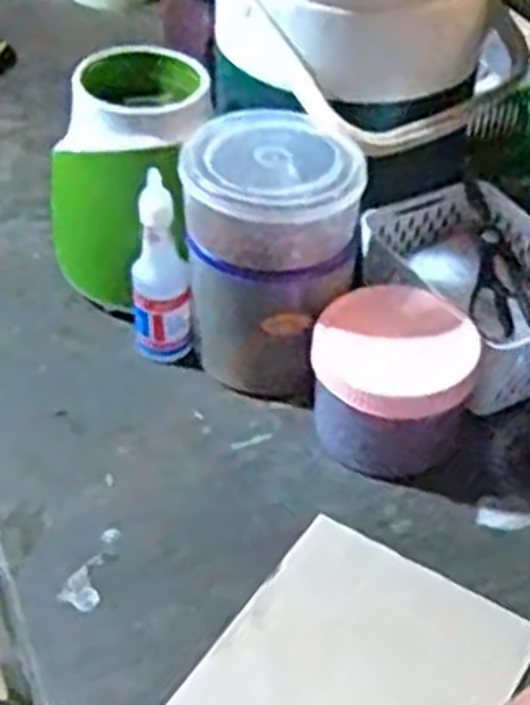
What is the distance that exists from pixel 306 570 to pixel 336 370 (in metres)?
0.153

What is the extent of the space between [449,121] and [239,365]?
0.918 feet

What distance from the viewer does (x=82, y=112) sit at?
837 mm

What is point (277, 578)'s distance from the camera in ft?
2.360

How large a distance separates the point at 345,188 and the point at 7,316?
13.49 inches

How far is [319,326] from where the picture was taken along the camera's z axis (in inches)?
30.33

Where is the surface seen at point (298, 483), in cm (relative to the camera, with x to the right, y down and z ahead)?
(2.7, 10.3, 78.9)

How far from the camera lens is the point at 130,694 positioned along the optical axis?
657mm

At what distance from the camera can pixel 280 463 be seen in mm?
805

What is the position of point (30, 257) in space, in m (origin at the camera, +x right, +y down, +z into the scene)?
(-0.220, -0.088, 0.977)

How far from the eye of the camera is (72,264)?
921 mm

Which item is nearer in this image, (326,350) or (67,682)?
(67,682)

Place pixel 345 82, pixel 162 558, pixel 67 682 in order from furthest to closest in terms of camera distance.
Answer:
pixel 345 82 → pixel 162 558 → pixel 67 682

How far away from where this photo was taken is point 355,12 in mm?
795

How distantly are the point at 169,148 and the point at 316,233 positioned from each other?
146mm

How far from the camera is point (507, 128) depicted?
3.696ft

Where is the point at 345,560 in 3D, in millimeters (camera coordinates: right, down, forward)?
(59, 151, 722)

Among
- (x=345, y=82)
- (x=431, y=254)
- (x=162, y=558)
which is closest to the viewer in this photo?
(x=162, y=558)

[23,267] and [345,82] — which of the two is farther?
[23,267]

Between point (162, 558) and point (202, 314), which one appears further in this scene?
point (202, 314)

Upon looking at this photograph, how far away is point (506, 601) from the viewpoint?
0.706 m

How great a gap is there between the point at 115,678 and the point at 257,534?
0.490ft

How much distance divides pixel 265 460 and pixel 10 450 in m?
0.199
